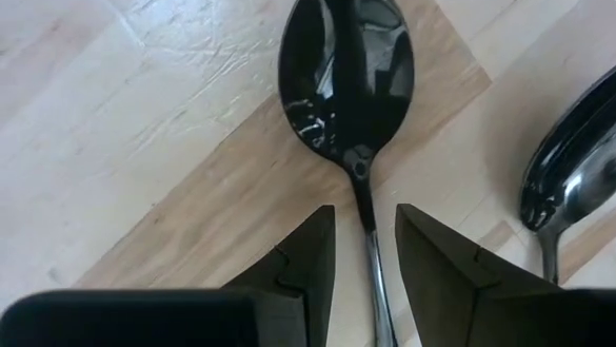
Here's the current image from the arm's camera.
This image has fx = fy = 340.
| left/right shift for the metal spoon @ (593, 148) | 3 in right |
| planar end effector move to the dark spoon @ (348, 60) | 0 in left, then 2 in up |
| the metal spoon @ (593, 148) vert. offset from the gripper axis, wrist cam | 1 in up |
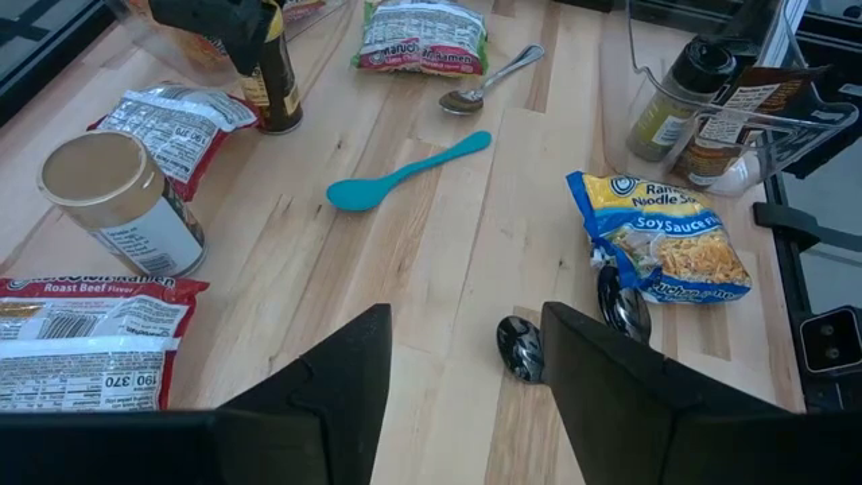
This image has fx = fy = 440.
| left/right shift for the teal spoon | 3 in left |
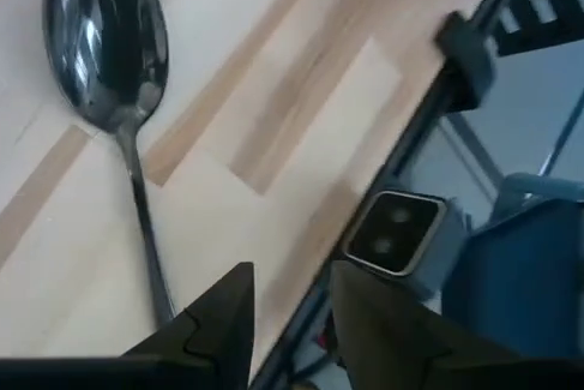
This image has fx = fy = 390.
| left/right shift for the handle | 2 in left |
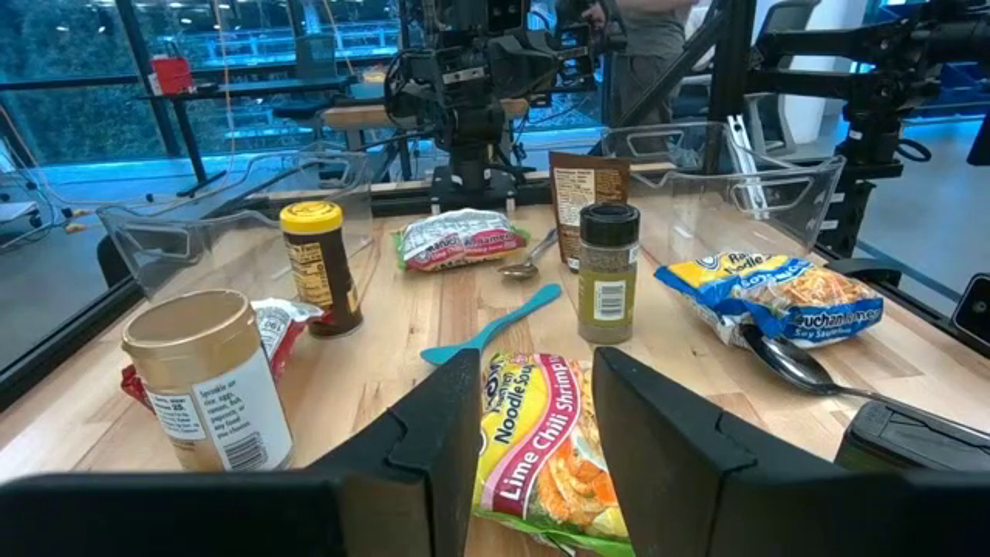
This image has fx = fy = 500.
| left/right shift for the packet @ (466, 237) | 2 in left |
